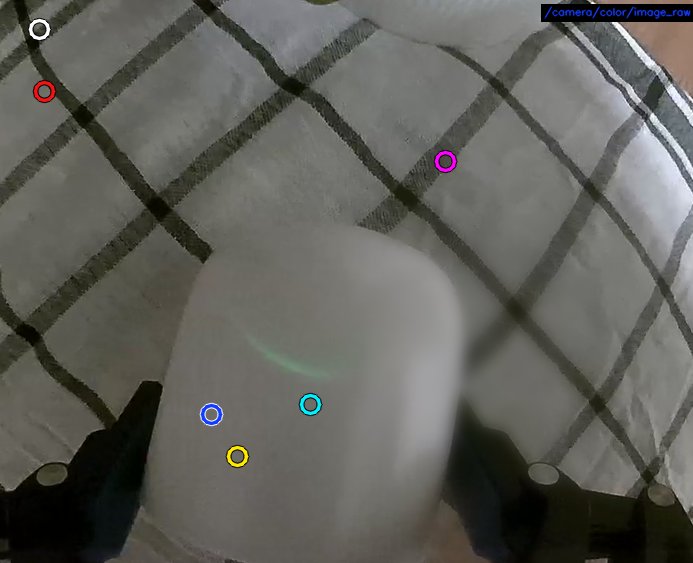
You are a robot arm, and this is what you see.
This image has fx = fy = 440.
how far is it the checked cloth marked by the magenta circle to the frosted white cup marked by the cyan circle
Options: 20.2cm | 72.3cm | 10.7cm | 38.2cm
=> 10.7cm
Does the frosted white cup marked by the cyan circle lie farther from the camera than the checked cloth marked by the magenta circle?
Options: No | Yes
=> No
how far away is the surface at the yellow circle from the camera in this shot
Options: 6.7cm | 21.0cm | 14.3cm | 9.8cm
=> 6.7cm
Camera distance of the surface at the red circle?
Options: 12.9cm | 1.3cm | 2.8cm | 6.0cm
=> 12.9cm
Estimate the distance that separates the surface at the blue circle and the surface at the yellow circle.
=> 0.9cm
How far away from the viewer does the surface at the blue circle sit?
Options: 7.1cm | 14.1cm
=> 7.1cm
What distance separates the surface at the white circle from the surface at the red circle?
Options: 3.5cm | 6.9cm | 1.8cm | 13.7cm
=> 3.5cm
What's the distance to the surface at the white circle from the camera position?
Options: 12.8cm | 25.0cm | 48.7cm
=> 12.8cm
